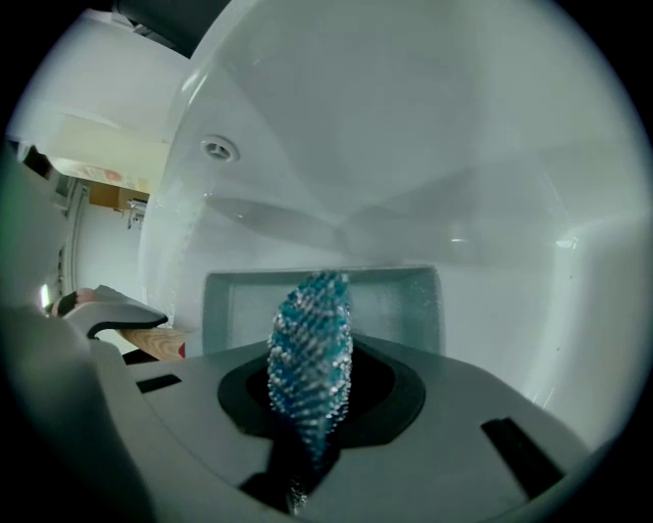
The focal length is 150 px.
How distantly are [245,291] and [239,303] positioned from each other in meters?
0.015

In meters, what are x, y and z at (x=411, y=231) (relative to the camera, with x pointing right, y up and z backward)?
(0.066, 0.021, -0.109)

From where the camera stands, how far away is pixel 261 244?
0.181 meters

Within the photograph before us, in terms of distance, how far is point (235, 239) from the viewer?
0.171 m

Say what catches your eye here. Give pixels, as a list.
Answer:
- blue scrubber (311,347)

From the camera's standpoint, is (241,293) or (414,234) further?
(241,293)

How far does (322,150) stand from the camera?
0.070 metres

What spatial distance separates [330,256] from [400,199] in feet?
0.280

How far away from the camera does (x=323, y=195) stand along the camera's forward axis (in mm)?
112

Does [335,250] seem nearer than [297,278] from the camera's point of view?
No

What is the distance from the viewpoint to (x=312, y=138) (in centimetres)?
6.3

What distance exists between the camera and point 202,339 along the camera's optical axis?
0.343ft

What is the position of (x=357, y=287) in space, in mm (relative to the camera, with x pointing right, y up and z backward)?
(28, -26, -134)

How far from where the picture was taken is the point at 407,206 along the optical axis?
9.5cm

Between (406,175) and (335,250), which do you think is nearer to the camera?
(406,175)

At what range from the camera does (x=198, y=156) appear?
8.1cm

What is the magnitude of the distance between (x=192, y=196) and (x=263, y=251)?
0.122 m

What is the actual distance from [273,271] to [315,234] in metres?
0.062
